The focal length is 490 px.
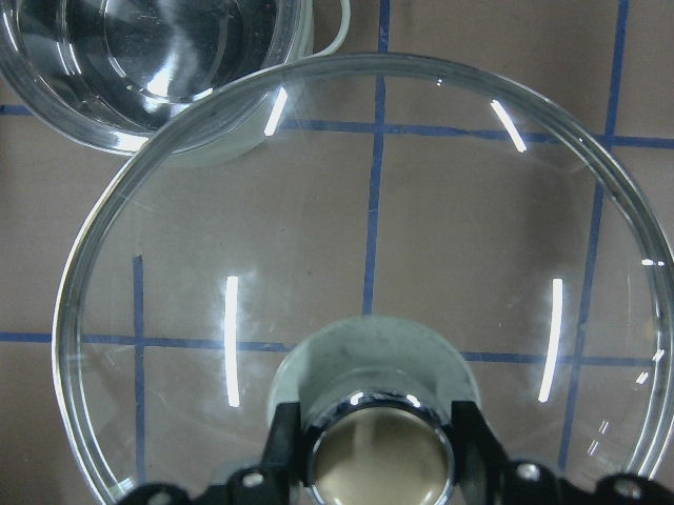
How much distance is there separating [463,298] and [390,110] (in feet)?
0.690

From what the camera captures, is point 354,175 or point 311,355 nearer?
point 311,355

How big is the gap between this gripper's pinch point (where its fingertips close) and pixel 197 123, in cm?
12.1

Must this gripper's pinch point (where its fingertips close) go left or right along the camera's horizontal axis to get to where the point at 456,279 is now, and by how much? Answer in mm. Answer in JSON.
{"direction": "right", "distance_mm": 113}

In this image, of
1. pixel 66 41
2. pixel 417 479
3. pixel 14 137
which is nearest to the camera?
pixel 417 479

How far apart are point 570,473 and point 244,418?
371 millimetres

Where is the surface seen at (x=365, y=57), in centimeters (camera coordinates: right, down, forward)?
(1.0, -6.8, 16.9)

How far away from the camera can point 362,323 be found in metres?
0.151

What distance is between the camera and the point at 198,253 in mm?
510

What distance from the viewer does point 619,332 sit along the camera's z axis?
1.736 ft

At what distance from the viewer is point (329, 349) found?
14.9 cm

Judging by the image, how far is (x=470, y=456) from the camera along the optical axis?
134 mm

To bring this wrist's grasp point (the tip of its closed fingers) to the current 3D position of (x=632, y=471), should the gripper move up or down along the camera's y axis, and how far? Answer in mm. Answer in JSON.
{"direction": "down", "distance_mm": 30}

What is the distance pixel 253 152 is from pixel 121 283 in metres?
0.196

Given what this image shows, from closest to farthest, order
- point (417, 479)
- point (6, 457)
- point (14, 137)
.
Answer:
point (417, 479), point (14, 137), point (6, 457)

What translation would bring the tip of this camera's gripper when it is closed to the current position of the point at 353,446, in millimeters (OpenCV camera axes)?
(-8, -7, -32)

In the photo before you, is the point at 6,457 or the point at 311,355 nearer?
the point at 311,355

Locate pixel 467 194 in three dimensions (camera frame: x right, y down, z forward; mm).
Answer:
(133, -62, 505)

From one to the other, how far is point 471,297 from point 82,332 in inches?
16.26

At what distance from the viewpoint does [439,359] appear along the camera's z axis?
0.496ft

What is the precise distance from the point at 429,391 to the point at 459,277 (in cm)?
39.1

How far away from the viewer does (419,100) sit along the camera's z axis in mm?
491

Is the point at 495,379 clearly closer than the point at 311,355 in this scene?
No

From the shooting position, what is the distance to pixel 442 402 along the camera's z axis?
148 millimetres

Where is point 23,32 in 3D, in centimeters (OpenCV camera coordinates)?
(-24.1, -17.0, 37.2)

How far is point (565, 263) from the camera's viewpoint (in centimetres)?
51.7

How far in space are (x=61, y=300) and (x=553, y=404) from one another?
1.700 feet
